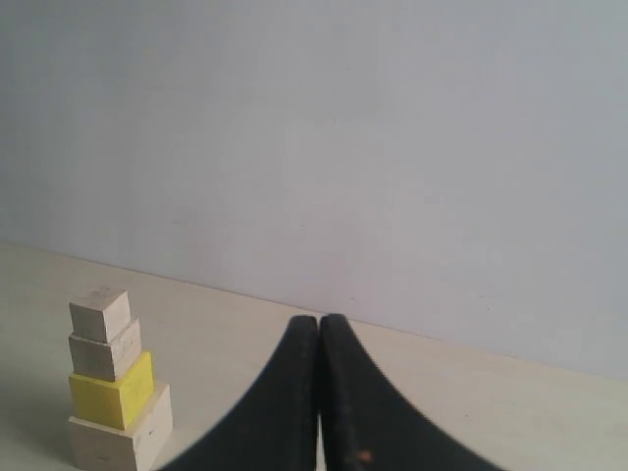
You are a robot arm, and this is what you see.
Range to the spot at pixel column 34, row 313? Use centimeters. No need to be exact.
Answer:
81 cm from the camera.
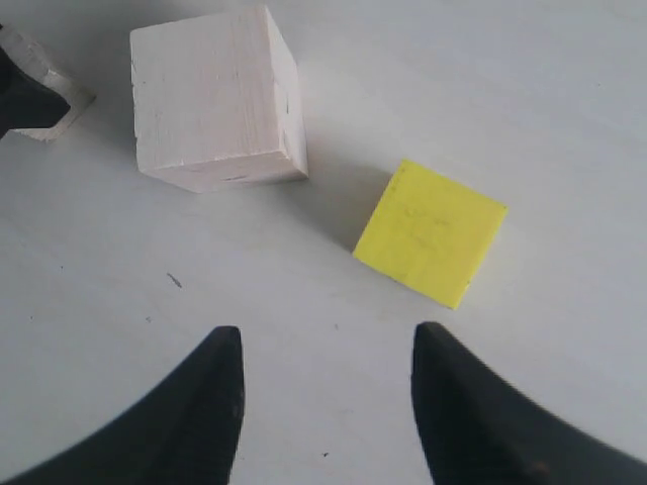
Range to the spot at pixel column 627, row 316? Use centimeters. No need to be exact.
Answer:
29 cm from the camera.
